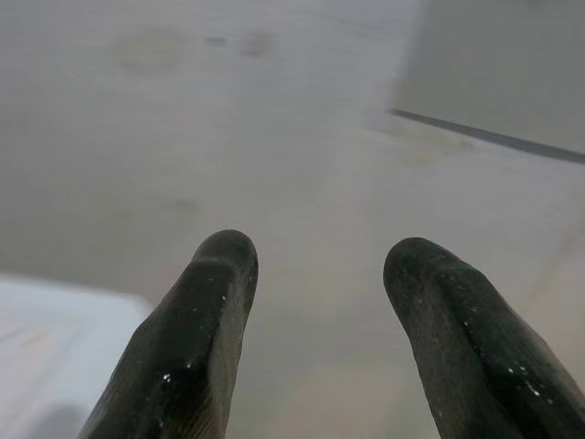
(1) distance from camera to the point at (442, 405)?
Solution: Estimated at 7.2 centimeters.
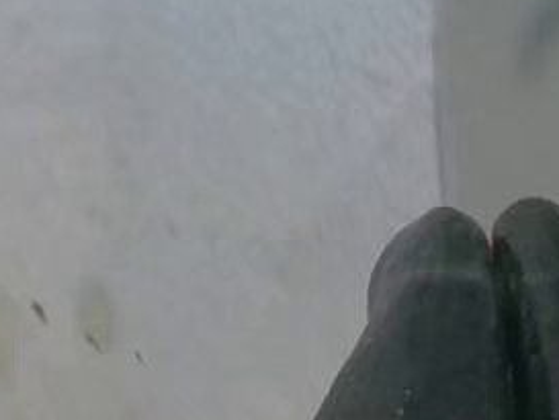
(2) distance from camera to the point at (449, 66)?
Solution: Estimated at 13.8 centimeters.
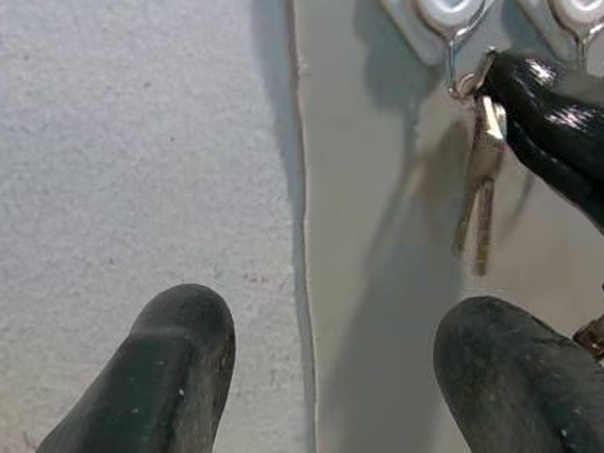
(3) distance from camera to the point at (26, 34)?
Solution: Estimated at 16.2 centimeters.
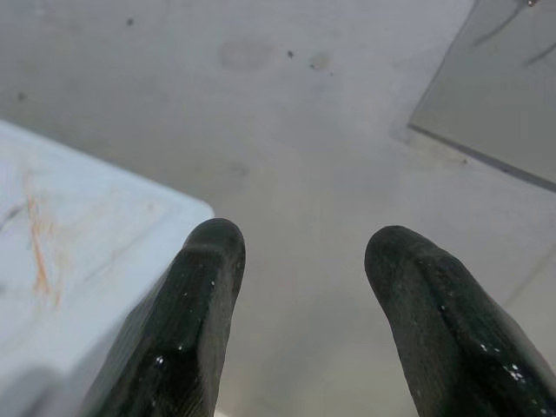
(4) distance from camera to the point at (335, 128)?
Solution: Estimated at 50.1 centimeters.
